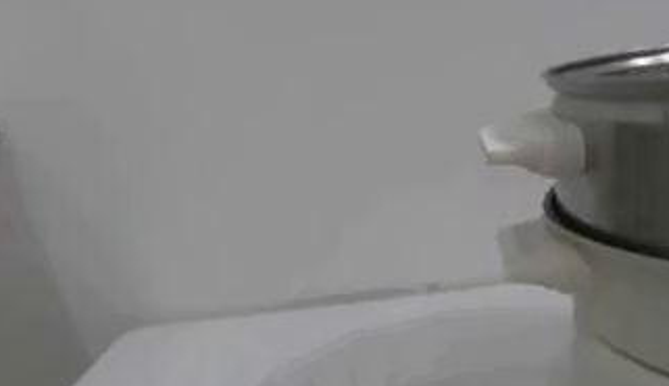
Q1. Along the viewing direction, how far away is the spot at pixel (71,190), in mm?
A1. 699

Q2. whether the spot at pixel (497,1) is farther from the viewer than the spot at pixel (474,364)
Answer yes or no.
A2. yes

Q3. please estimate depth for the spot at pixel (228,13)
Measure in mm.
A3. 653

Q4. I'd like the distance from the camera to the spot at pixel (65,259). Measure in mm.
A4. 714

